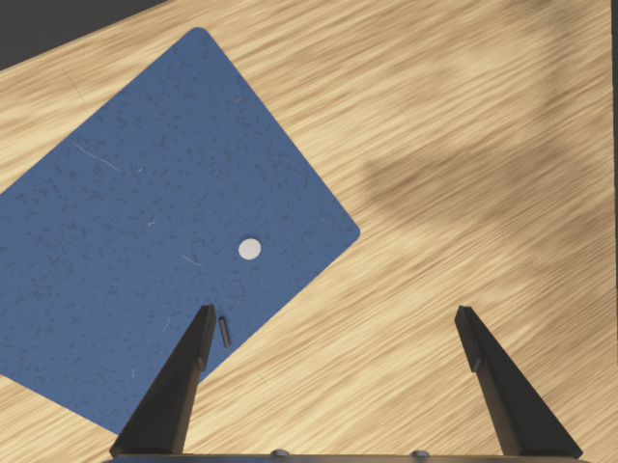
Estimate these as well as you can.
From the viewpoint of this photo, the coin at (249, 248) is 14.2 in away.
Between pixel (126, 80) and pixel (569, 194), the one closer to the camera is pixel (126, 80).
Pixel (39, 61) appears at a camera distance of 10.4 in.
